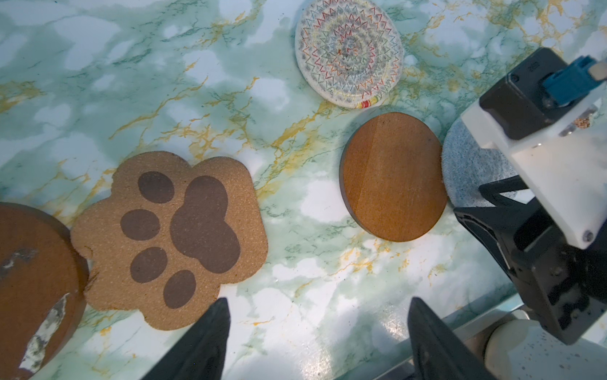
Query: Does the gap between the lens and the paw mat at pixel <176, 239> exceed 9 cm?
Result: Yes
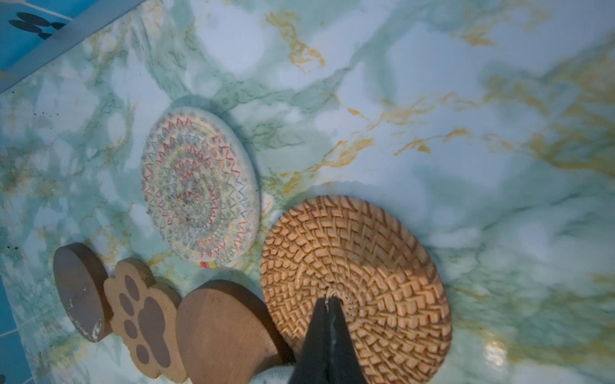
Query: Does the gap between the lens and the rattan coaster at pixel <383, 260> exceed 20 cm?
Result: No
